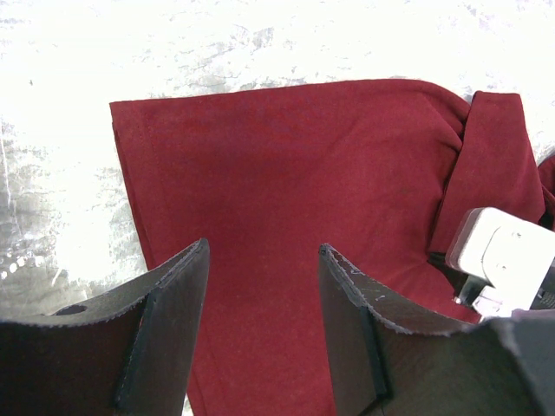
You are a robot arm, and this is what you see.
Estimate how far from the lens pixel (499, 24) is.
343 millimetres.

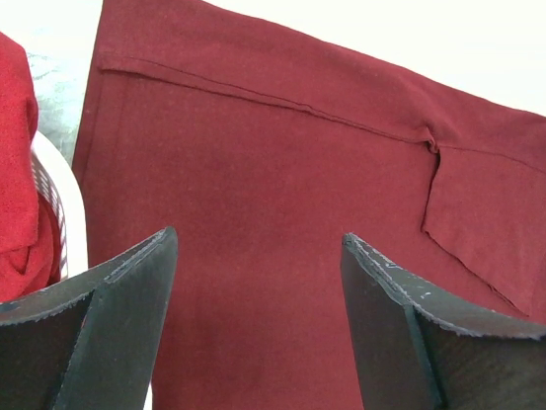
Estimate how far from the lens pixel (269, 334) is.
338 millimetres.

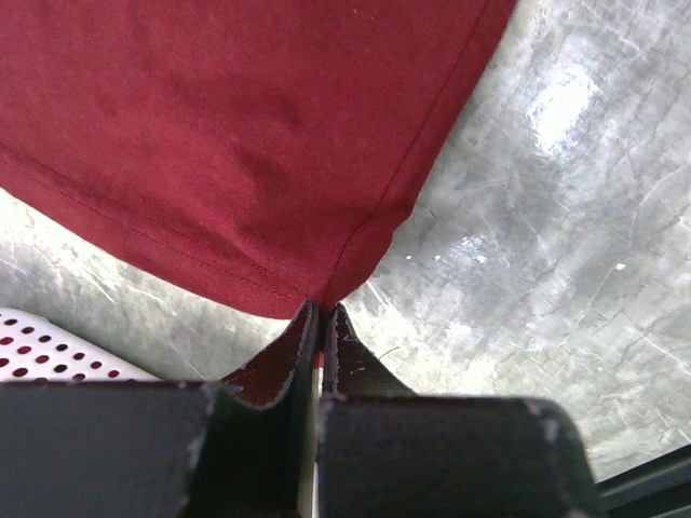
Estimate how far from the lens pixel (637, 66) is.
109 millimetres.

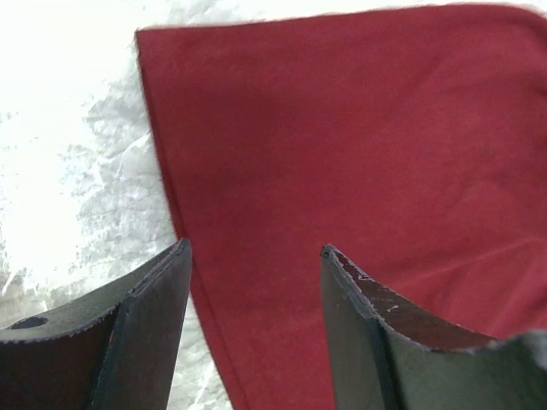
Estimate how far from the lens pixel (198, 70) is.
216 millimetres.

